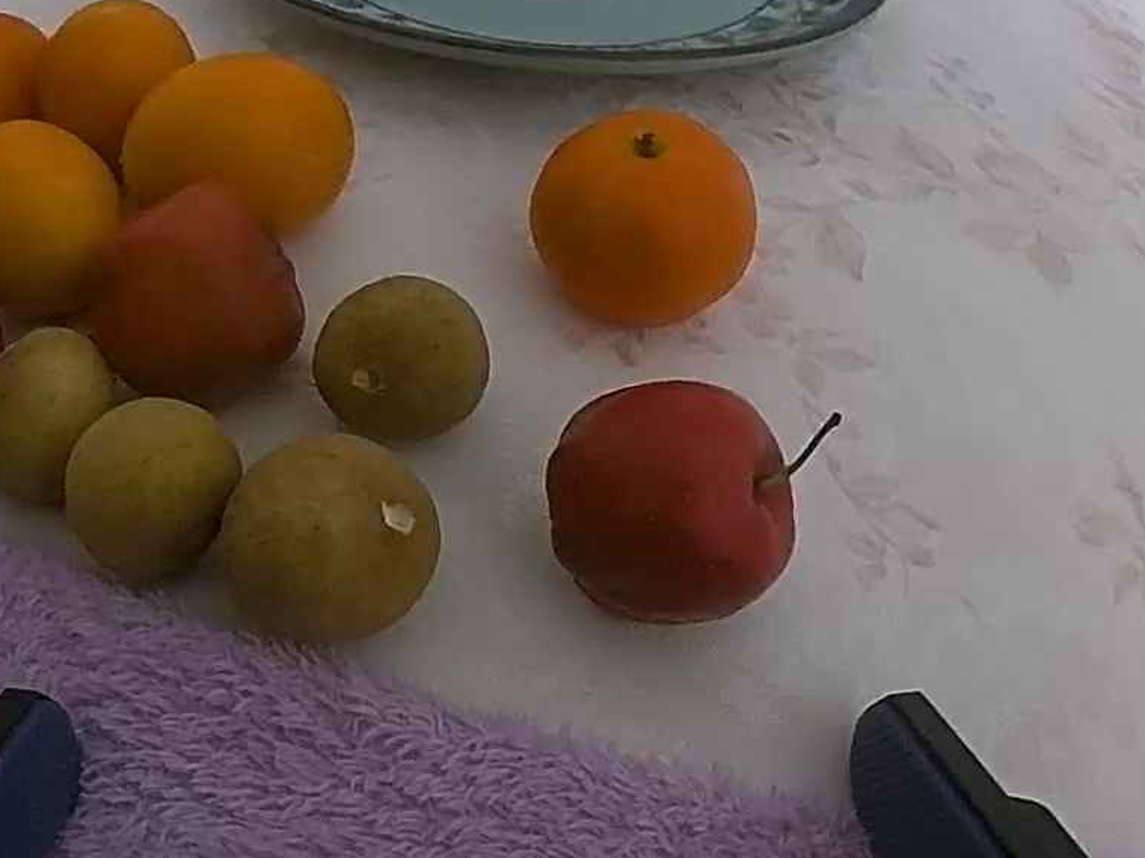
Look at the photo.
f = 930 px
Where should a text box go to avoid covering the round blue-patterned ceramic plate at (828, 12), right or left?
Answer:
Left.
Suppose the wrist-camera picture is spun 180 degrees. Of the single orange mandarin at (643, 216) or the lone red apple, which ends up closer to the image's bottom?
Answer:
The single orange mandarin.
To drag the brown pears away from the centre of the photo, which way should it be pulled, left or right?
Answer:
Left.
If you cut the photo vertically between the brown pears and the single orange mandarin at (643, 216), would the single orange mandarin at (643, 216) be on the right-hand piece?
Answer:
Yes.
